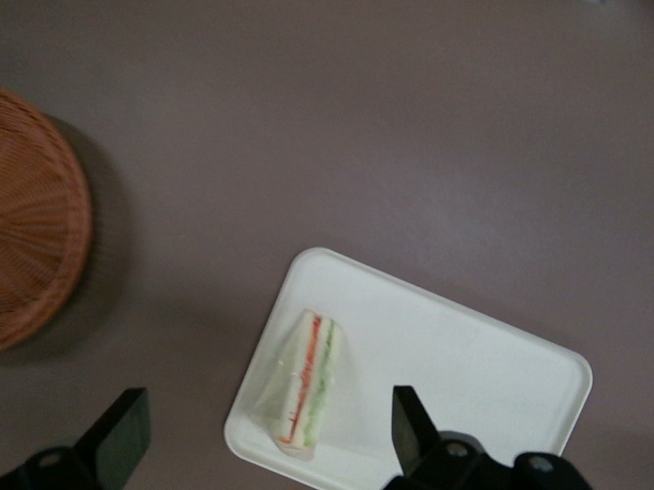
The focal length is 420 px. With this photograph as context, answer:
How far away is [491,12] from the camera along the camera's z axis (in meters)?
0.49

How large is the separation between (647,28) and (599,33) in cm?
5.3

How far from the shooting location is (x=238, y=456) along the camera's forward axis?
19.09 inches

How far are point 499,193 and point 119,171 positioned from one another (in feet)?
1.47

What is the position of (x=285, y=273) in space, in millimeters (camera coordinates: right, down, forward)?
(-49, 34, 489)

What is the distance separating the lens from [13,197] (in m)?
0.47

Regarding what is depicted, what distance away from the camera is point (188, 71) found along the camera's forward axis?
1.601 ft

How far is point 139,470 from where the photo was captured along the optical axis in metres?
0.49

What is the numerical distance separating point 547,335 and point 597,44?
0.35 metres

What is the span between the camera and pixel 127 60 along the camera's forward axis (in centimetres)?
48.7

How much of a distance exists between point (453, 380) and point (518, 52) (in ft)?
1.29

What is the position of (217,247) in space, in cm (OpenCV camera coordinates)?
(-12.9, 0.3, 48.8)

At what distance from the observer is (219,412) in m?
0.49

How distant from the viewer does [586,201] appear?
49.1cm

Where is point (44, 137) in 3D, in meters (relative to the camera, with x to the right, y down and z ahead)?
(-0.305, -0.116, 0.448)

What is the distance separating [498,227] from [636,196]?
0.546 ft

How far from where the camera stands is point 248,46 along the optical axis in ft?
1.60

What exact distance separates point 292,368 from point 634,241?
1.409ft
